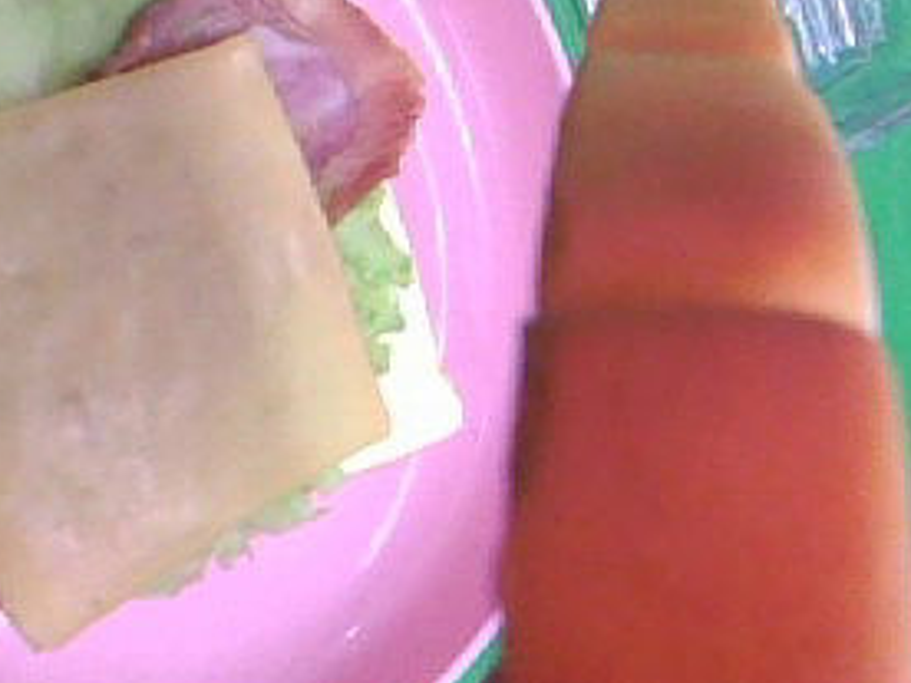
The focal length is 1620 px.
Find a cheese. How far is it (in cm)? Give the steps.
Pixel: (87, 292)
Endpoints: (7, 109), (221, 537)
Apparent span = sqrt((221 - 7)^2 + (537 - 109)^2) = 479 px
Physical span ≈ 7.9 cm
Depth = focal length * physical span / apparent span = 1620 * 7.9 / 479 = 26.7 cm
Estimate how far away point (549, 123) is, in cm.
36.3
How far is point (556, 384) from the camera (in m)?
0.074
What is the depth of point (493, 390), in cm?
36.3
